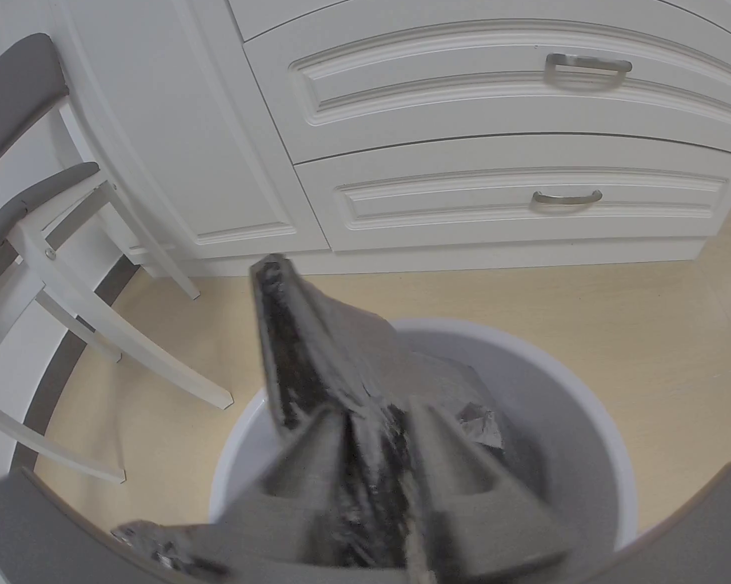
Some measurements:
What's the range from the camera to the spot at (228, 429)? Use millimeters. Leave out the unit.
400
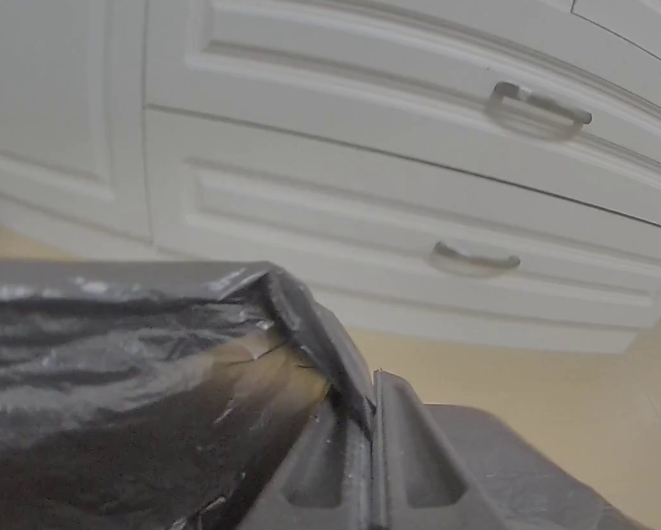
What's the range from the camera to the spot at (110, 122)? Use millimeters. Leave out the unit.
320
